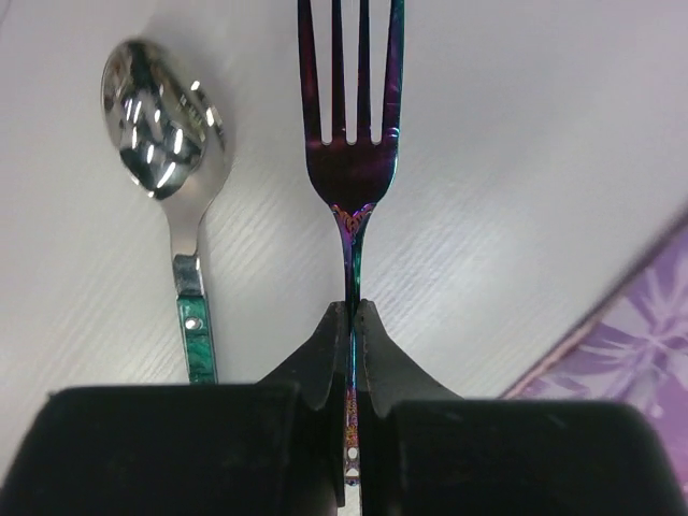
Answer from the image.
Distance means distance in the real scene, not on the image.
distance from pixel [41, 397] to pixel [526, 142] is roughly 25.6 cm
The image puts pixel [41, 397] at a depth of 20.7 cm.
Seen from the camera, pixel [382, 32] lies at a depth of 14.8 cm.
The real-world distance between pixel [466, 85] and pixel [382, 32] is approximately 3.7 cm.
The distance from pixel [270, 324] to pixel [479, 96] is 13.2 cm.
For pixel [526, 142] versus pixel [270, 324], closer to the camera is pixel [526, 142].
Pixel [479, 96] has a depth from the camera of 15.9 cm.
When pixel [393, 278] and pixel [466, 85] are compared by camera distance, the farther is pixel [393, 278].
